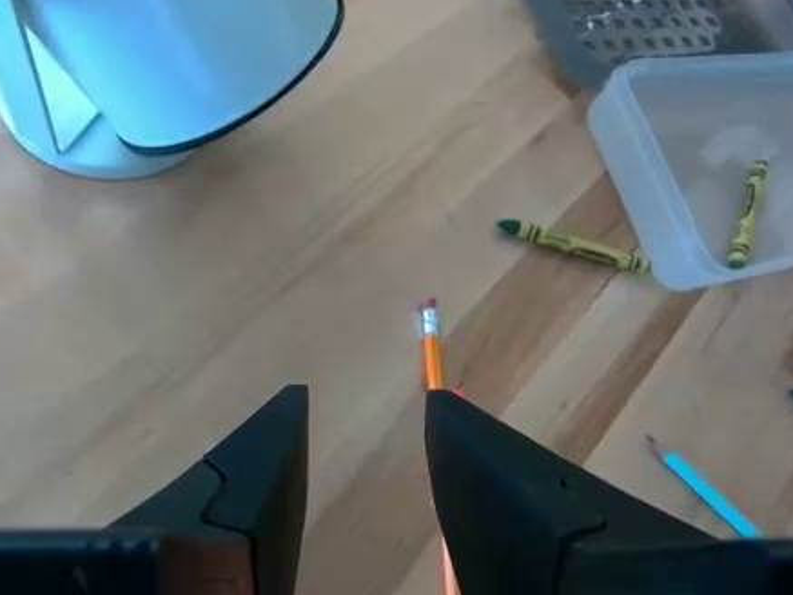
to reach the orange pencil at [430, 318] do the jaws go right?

yes

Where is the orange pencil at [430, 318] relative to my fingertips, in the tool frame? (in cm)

right by 4.1 cm, down by 4.0 cm and forward by 16.9 cm

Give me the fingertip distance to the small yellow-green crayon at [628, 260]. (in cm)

27.2 cm

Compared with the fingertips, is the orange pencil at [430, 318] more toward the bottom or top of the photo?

top

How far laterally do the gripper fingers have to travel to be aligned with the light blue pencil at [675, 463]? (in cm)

right by 16.2 cm

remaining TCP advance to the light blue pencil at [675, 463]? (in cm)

14.9 cm

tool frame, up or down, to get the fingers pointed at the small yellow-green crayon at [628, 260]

down

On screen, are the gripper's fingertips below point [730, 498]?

no

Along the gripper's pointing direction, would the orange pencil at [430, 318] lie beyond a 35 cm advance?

no

